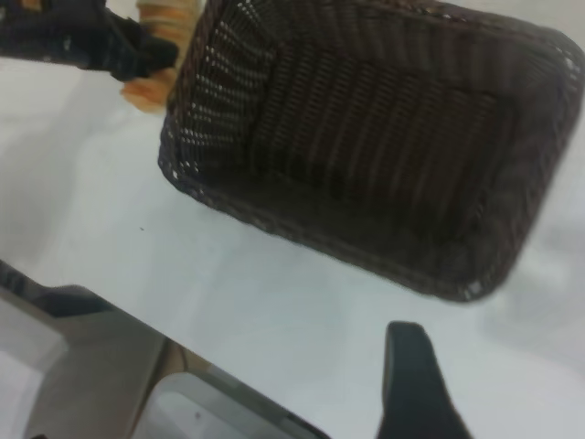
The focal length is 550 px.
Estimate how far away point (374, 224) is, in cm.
47.9
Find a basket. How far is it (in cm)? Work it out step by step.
Pixel: (302, 233)
Endpoints: (189, 47), (550, 185)
Size in pixels = sqrt((550 - 189)^2 + (185 - 47)^2) = 386 px
Real size ≈ 29.3 cm
Distance = focal length * real size / size in pixels = 550 * 29.3 / 386 = 41.7 cm
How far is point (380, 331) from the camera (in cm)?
49.5
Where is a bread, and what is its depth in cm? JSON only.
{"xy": [150, 91], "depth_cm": 55.6}
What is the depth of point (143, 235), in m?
0.594
